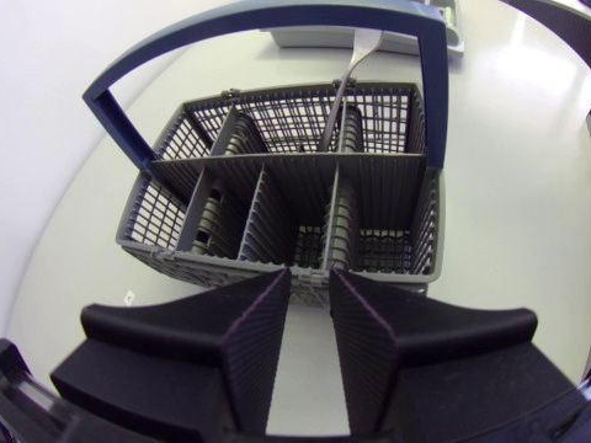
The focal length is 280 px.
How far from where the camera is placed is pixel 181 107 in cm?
23.5

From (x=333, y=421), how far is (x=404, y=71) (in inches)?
17.47

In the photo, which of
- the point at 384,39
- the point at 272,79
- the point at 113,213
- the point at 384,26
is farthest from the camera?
the point at 272,79

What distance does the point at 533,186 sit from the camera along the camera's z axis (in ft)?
0.742

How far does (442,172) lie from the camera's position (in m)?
0.141

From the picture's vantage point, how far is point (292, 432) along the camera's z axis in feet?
0.642

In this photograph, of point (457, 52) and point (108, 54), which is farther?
point (108, 54)

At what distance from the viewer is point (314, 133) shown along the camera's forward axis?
23.9 cm

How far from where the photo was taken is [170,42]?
0.102 m

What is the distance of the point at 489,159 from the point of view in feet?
0.840

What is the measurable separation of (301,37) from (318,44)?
34mm

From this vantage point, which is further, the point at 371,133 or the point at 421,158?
the point at 371,133

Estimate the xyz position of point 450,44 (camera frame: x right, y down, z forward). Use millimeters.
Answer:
(257, -291, 344)

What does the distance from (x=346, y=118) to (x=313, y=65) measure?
26.9 centimetres

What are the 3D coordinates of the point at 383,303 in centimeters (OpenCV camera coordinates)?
(2.1, 2.0, 6.3)

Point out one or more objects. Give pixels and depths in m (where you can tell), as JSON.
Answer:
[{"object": "handle", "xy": [429, 68], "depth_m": 0.096}, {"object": "utensil", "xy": [351, 68]}, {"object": "basket", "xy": [283, 148]}]

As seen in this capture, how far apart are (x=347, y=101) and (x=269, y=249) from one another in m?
0.129

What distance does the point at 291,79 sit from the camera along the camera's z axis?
1.317 ft
